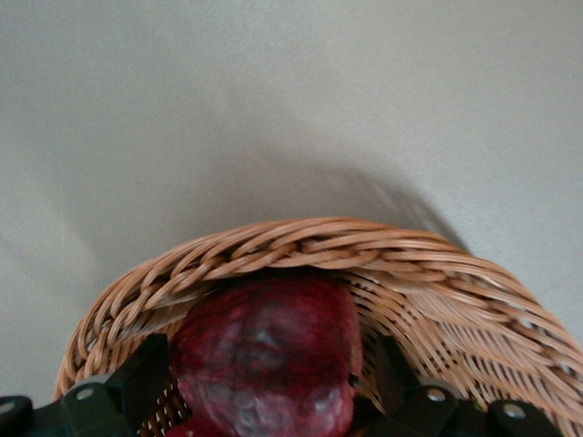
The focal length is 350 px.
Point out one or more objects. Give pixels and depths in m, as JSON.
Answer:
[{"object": "dark red apple", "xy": [264, 360], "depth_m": 0.124}]

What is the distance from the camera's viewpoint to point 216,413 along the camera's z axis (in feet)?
0.421

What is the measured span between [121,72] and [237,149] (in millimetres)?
69

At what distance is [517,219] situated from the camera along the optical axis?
17.8cm

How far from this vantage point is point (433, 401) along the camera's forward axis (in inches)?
3.97

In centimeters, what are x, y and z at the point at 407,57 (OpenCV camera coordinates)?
(5.3, -7.7, 16.3)

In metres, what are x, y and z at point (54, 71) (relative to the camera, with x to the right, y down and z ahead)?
(-0.123, -0.077, 0.179)

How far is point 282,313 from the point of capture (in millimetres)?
129

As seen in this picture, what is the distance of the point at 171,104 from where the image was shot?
0.178 metres

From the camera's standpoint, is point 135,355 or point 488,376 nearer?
point 135,355

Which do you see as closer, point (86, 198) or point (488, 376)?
point (488, 376)

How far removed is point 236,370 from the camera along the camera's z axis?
12.5 cm

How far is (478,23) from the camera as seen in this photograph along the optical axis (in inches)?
6.18

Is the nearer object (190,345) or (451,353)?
(190,345)

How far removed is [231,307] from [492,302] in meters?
0.096

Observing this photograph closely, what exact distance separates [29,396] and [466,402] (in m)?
0.273

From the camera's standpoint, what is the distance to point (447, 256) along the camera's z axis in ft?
0.388

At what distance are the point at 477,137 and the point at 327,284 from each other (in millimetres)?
104
